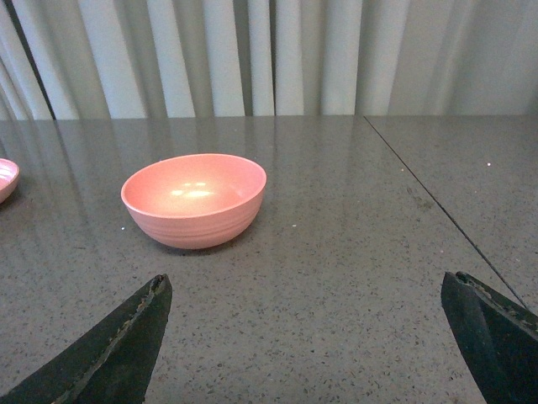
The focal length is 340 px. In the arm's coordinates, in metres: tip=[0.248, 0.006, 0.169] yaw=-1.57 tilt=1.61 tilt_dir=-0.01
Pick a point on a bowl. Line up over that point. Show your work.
Bowl: at (195, 199)
Where the gripper would land: below the image
Gap right in the image ≈ -0.099 m
Gap up in the image ≈ 0.275 m
Image right, in the arm's axes = (cos(yaw), sin(yaw)) = (cos(-1.57), sin(-1.57)) = (0.001, -1.000)
Image up, in the arm's axes = (-sin(yaw), cos(yaw)) = (1.000, 0.001)
Move = gap right × image right + gap up × image up = -0.099 × (0.001, -1.000) + 0.275 × (1.000, 0.001) = (0.275, 0.099) m
New position = tip + move = (0.248, 0.006) + (0.275, 0.099) = (0.523, 0.105) m
Distance to move = √(0.275² + 0.099²) = 0.292 m
Lined up already (within 0.02 m)? 0.292 ≥ 0.02, so no
